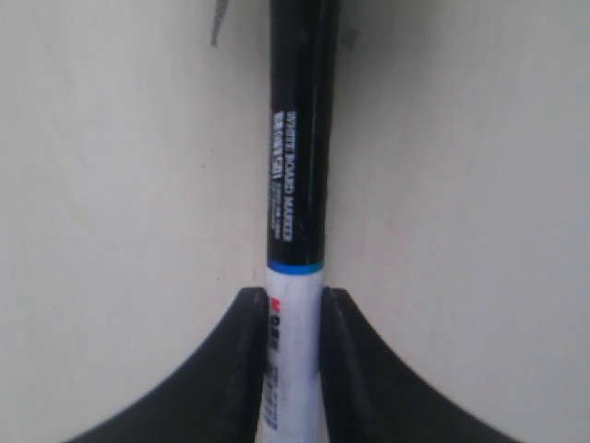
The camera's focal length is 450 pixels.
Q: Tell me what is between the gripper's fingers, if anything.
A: A black and white whiteboard marker is between the gripper's fingers.
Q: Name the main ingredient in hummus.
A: Chickpeas
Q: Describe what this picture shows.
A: A black and white whiteboard marker with a blue band lies against a pale, lightly marked surface, with two dark gripper fingers on either side of its lower part.
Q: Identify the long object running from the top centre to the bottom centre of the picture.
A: It is a whiteboard marker with a black upper part and a white lower part.
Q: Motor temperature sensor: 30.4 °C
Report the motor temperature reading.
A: The motor temperature is 30.4 °C.
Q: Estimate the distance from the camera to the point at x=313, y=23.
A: 0.088 m
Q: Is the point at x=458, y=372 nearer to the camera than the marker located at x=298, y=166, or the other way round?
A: The marker located at x=298, y=166
